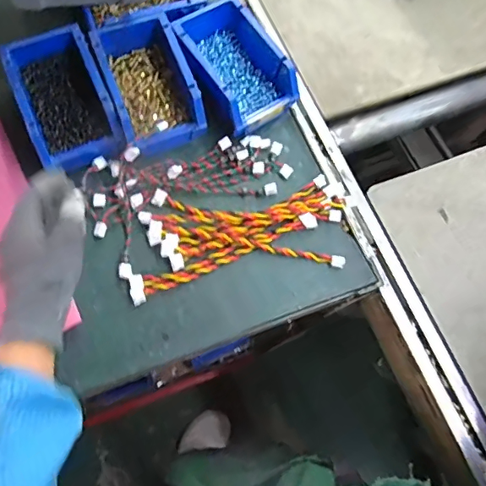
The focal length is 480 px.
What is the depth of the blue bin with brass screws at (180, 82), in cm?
60.6
